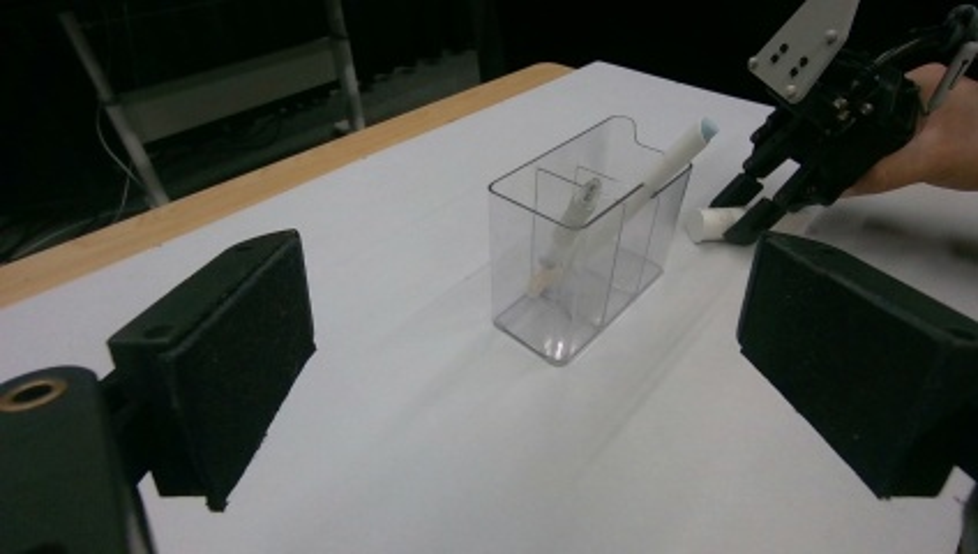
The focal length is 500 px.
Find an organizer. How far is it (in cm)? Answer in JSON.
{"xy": [582, 227], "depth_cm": 23.6}
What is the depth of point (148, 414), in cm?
6.1
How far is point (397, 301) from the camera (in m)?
0.35
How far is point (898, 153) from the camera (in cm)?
32.0
